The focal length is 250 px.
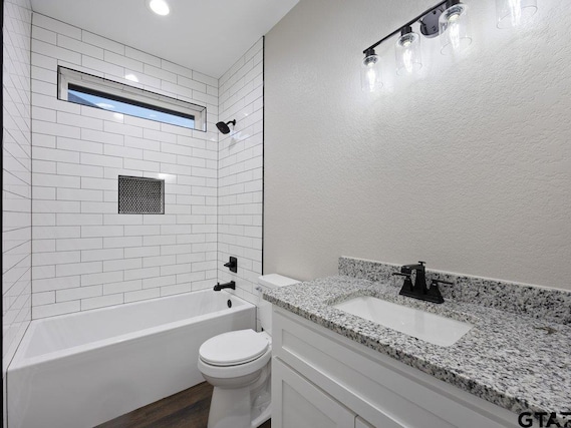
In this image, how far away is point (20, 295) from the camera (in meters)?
1.56

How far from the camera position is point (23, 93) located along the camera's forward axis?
1.67m

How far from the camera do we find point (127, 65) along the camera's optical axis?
228 centimetres

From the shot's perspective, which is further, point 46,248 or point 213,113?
point 213,113

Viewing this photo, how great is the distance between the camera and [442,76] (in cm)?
112

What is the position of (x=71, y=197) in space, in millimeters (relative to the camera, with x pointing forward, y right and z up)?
(2034, -1737, 129)

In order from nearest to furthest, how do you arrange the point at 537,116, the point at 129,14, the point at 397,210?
the point at 537,116
the point at 397,210
the point at 129,14

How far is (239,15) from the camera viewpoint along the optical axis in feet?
6.32

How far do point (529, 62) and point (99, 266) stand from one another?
115 inches

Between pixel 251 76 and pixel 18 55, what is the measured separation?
1564mm

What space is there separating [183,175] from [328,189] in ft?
5.39

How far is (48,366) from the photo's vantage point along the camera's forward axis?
1404mm

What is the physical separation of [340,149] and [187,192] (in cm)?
172

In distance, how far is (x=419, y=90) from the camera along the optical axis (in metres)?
1.19

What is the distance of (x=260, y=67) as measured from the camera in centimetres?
219

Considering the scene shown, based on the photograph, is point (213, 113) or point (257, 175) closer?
point (257, 175)

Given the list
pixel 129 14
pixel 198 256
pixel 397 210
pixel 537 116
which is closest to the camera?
pixel 537 116

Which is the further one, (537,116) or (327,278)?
(327,278)

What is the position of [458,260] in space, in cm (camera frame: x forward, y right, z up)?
(107, 72, -19)

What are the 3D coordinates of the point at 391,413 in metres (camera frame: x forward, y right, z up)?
(0.69, 0.29, -0.54)

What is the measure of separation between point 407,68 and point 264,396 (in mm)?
2094

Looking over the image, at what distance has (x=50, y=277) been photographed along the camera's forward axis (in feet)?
6.42

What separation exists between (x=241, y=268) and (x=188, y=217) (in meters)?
0.78
